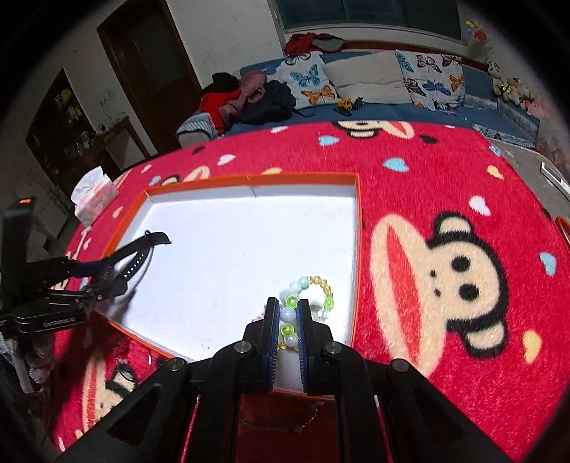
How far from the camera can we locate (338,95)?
1245 mm

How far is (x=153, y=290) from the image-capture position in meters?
0.203

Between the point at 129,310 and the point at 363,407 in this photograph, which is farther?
the point at 129,310

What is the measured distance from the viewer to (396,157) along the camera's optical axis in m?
0.244

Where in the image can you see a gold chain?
[310,419]

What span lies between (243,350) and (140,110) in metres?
2.686

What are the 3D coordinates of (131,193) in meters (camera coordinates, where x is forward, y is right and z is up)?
(0.375, -0.330, 0.114)

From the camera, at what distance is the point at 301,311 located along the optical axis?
0.348 feet

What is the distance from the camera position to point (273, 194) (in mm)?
242

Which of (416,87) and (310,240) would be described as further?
(416,87)

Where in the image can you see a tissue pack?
[94, 199]

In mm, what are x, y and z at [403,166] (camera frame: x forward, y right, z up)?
(230, 146, 99)

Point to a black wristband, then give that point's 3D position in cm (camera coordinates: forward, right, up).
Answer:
(139, 255), at (21.4, -17.0, -1.0)

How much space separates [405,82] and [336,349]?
1.801m

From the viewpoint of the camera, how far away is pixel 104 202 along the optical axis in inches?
14.57

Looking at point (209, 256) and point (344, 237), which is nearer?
point (344, 237)

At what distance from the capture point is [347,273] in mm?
172

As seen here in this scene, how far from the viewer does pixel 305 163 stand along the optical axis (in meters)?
0.270

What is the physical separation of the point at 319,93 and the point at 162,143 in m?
1.880

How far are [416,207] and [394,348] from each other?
5.47 inches
